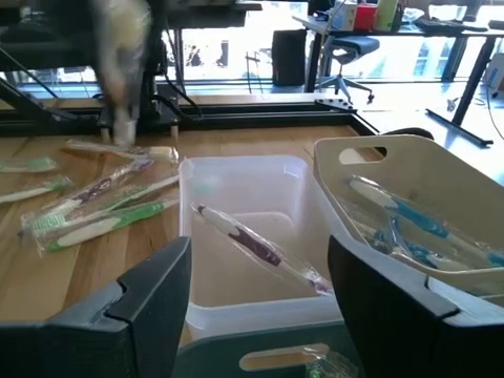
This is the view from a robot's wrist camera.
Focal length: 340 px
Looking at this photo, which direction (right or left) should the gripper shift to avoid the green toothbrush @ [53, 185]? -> right
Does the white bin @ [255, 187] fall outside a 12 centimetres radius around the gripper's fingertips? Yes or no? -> yes
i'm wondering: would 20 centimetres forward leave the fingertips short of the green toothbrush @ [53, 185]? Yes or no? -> yes
